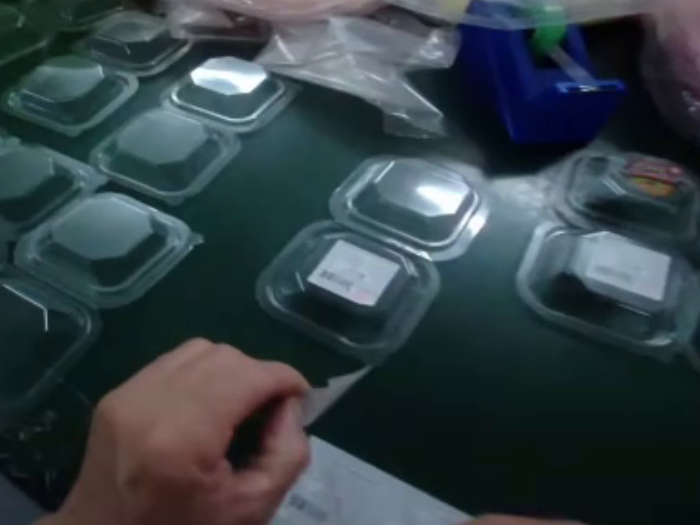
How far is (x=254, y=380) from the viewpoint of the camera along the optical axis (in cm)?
22.3

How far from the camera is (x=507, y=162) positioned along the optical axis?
45.0 cm

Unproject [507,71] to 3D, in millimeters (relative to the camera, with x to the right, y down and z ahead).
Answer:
(111, -178, 407)

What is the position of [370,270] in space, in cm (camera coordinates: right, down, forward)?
(0.9, 0.4, 32.9)

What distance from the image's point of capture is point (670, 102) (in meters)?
0.46

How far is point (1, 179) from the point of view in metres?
0.34

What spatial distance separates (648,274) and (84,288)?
0.31m

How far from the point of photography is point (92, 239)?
0.30 metres

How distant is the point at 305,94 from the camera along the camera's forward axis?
16.56 inches

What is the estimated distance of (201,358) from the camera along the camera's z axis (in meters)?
0.24

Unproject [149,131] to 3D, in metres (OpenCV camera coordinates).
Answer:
(-0.135, -0.116, 0.358)

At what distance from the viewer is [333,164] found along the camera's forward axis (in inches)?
17.24

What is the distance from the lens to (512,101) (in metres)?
0.41
